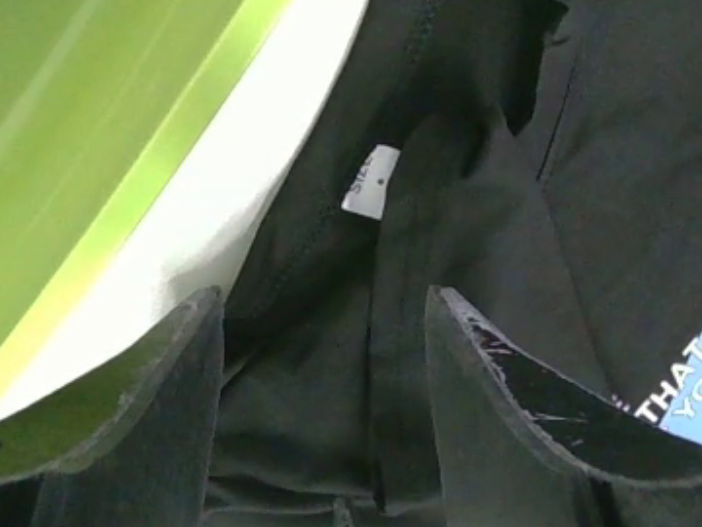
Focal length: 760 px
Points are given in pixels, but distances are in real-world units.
Q1. Distance of point (424, 227) relative to point (509, 153)? A rough figure will do.
A1. 0.03 m

Q2. Distance of point (143, 436) relative to point (392, 131)? A rough figure will do.
A2. 0.17 m

Q3. Distance of point (151, 168) relative to point (500, 129)? A rough figure will do.
A3. 0.11 m

